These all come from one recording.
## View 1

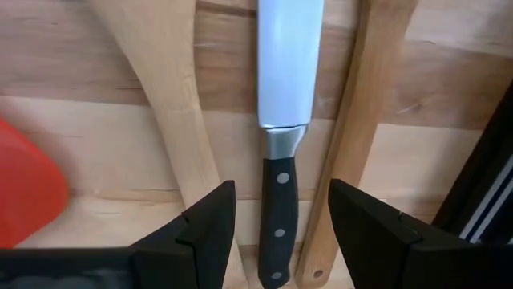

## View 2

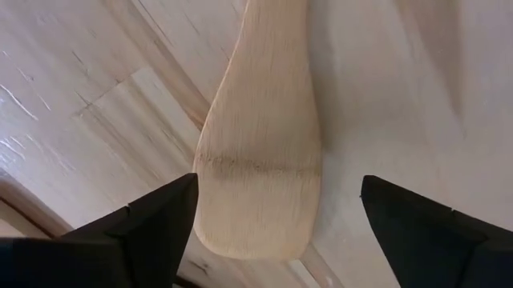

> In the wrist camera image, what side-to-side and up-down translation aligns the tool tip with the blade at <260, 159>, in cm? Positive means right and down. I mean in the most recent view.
(-0.9, -1.0)
